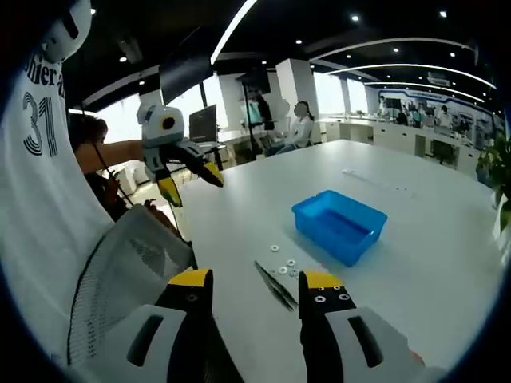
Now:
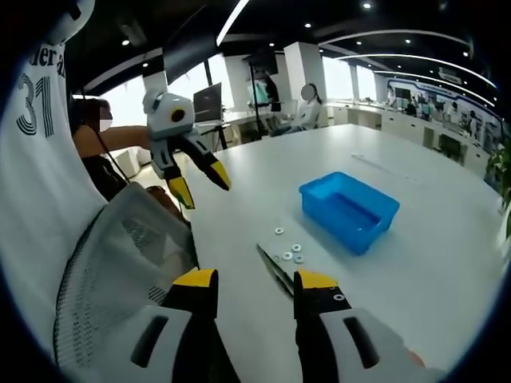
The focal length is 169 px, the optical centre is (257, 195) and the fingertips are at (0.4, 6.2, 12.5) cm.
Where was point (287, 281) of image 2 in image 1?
[283, 292]
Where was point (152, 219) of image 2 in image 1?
[155, 238]
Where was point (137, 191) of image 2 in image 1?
[140, 212]
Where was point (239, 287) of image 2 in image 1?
[239, 299]
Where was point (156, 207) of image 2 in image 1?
[158, 226]
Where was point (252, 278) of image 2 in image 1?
[252, 291]
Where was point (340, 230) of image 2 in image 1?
[332, 245]
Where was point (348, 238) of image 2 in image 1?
[339, 251]
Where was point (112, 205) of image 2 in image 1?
[118, 225]
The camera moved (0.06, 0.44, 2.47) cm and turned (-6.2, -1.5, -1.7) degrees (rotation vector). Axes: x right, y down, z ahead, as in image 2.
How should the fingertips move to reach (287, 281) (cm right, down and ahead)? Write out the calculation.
Same point in image 1: (283, 292)
Lens distortion: too large to triangulate
Estimated depth ~ 21.0 cm
Right of the camera ~ 4.1 cm
Down from the camera ~ 11.9 cm
Offset = (right, down, depth) - fingertips = (4.1, 11.9, 21.0) - (0.4, 6.2, 12.5) = (3.7, 5.7, 8.5) cm
Between the fingers? no
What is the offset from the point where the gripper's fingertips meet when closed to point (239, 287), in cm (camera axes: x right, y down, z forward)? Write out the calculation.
Same point in image 1: (239, 299)
Lens distortion: too large to triangulate
Estimated depth ~ 21.2 cm
Right of the camera ~ -2.6 cm
Down from the camera ~ 13.1 cm
Offset = (right, down, depth) - fingertips = (-2.6, 13.1, 21.2) - (0.4, 6.2, 12.5) = (-3.0, 6.9, 8.7) cm
Between the fingers? no
